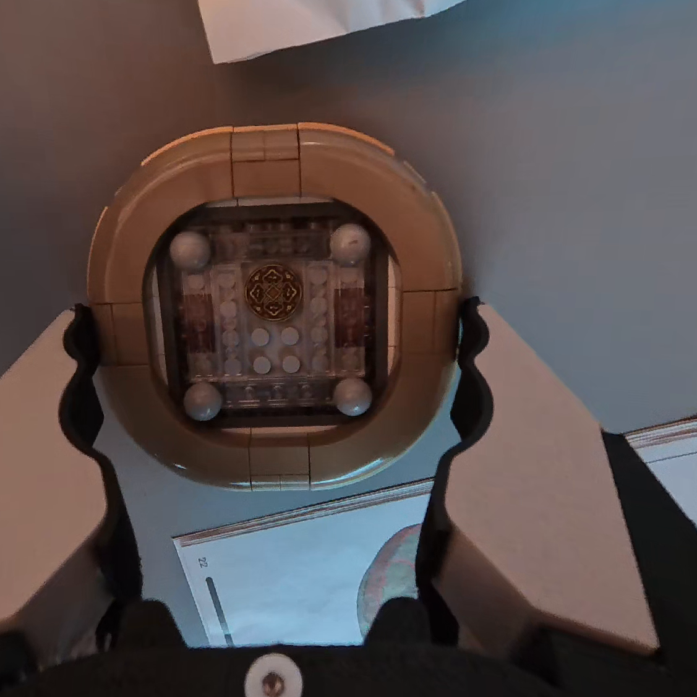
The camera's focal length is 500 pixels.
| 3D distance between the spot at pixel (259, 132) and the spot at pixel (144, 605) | 0.100 m |
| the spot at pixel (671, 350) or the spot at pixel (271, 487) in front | The spot at pixel (271, 487) |
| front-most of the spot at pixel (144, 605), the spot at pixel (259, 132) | The spot at pixel (144, 605) |
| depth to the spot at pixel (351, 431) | 0.132 m |
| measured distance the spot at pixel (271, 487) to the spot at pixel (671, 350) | 0.128 m |
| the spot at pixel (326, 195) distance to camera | 0.119 m |
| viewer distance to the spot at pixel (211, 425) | 0.131 m |
